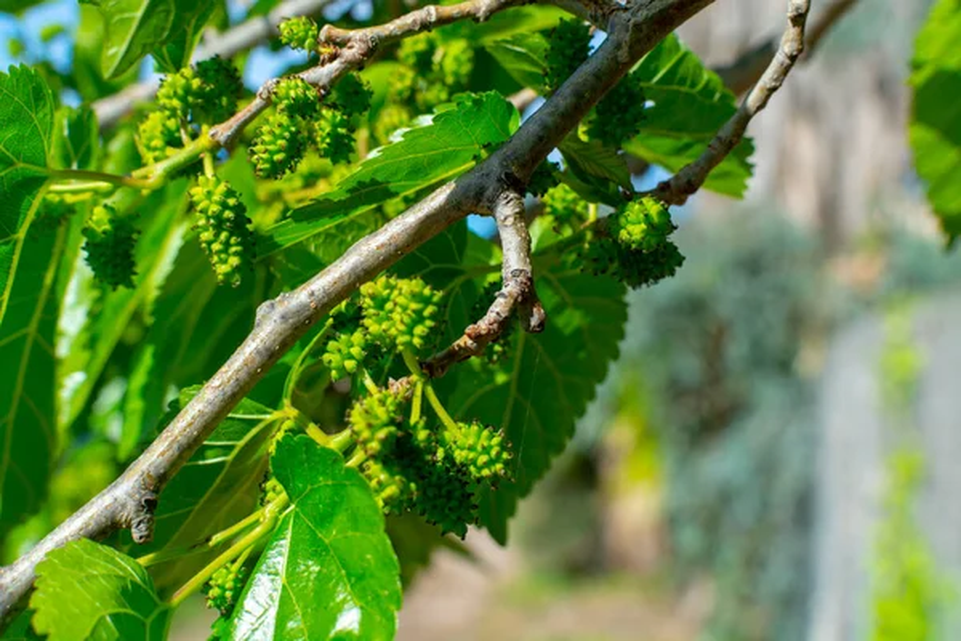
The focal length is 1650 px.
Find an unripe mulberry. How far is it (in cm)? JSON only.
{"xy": [223, 228], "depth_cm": 32.3}
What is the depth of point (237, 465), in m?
0.32
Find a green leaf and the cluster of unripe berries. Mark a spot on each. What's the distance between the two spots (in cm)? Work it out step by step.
Green leaf: pixel (542, 380), depth ≈ 36.8 cm
Cluster of unripe berries: pixel (425, 460), depth ≈ 28.6 cm
Difference in the image plane ≈ 2.6 cm
Depth difference = 36.8 - 28.6 = 8.2 cm
Straight-line distance = √(difference in the image plane² + depth difference²) = √(2.6² + 8.2²) = 8.6 cm
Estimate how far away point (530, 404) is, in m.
0.36
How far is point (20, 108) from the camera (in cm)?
33.2
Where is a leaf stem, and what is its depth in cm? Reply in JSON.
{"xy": [233, 552], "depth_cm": 29.4}
